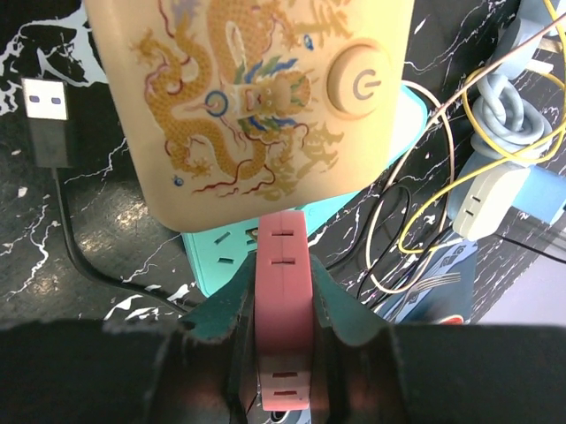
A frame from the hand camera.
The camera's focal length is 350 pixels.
**If the arms must not cross, with one working from the image's left and the other from its right, which object goes to the left arm, the black USB plug or the teal socket block at column 217, row 252?
A: the black USB plug
B: the teal socket block**
A: the black USB plug

**Suppose the round power button at column 355, row 79 and the flat pink slotted block at column 283, row 255 traded spots. Would the round power button at column 355, row 79 then be farther from the camera than the flat pink slotted block at column 283, row 255?
A: no
B: yes**
B: yes

**Suppose a detector swapped the horizontal pixel positions of the black USB plug and the teal socket block at column 217, row 252, with x growing rightward. Would the x-value it gives the teal socket block at column 217, row 252 be too small or too large?
A: too large
B: too small**
B: too small

